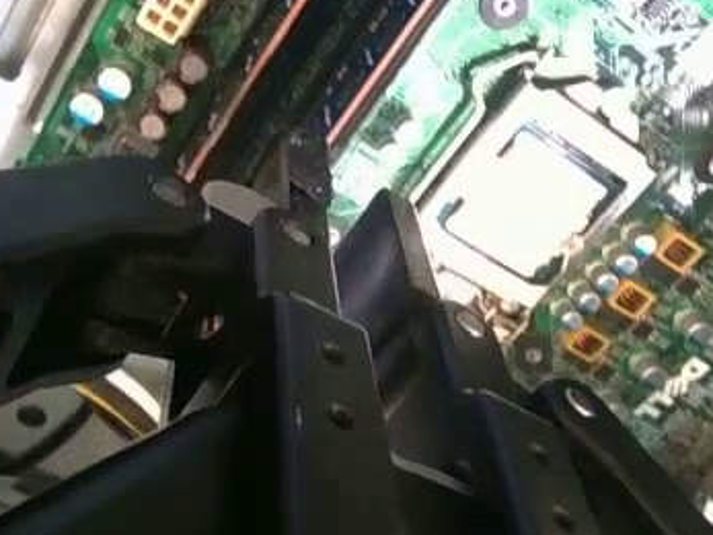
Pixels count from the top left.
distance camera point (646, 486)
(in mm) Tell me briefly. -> Point (646, 486) lies at roughly 106 millimeters from the camera.
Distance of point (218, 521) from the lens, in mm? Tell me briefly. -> Point (218, 521) sits 72 millimeters from the camera.
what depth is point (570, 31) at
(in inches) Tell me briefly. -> The distance from the camera to point (570, 31) is 8.0 inches.
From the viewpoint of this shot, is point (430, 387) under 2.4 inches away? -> No
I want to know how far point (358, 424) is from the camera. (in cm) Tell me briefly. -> In this image, the depth of point (358, 424) is roughly 8.2 centimeters.
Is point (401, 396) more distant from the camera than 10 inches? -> No
